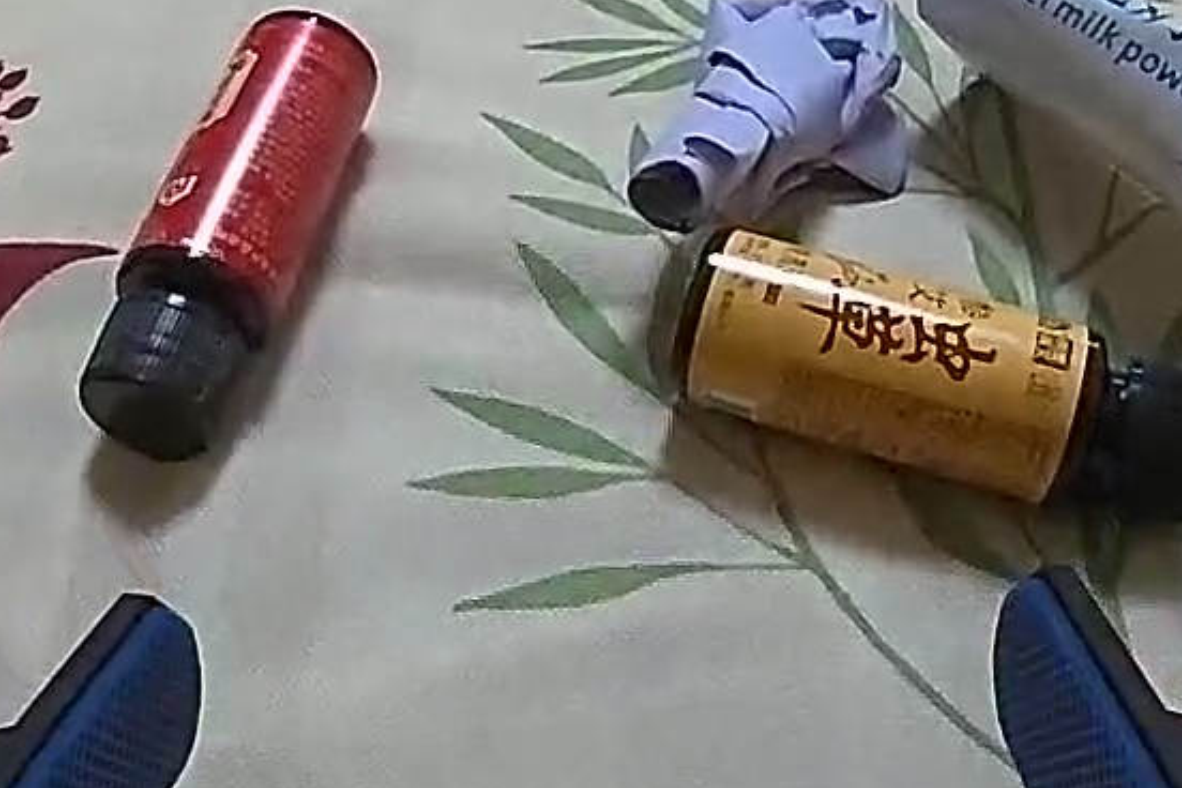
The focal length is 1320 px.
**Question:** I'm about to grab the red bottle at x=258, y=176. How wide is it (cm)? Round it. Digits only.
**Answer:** 2

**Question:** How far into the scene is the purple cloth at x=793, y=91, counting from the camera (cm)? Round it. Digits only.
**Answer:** 19

